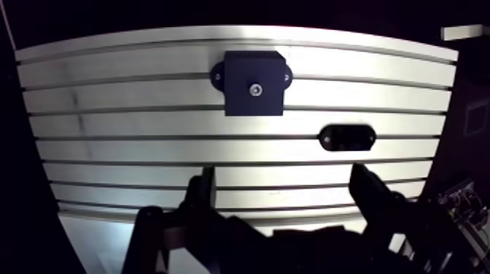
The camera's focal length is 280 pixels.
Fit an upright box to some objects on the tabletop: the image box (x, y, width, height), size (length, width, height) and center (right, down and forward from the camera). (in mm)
- dark blue block: [211, 51, 81, 65]; [111, 74, 72]; [10, -78, 367] mm

